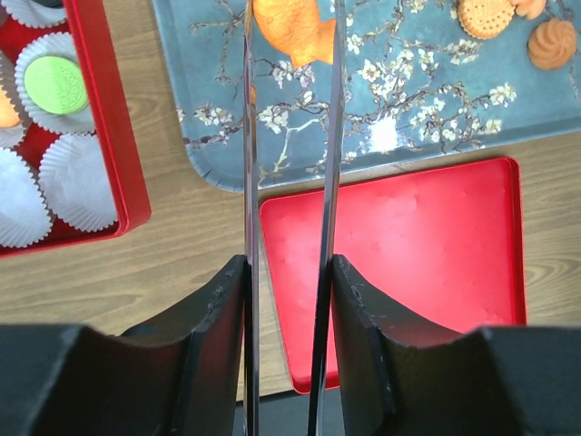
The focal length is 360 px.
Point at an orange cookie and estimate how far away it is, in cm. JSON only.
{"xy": [485, 18], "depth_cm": 29.8}
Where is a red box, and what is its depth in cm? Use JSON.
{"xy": [87, 26], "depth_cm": 25.3}
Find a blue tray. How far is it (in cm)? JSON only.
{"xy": [434, 91], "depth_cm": 31.7}
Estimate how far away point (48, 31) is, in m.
0.279
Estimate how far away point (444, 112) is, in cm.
32.2
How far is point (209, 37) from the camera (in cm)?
29.7
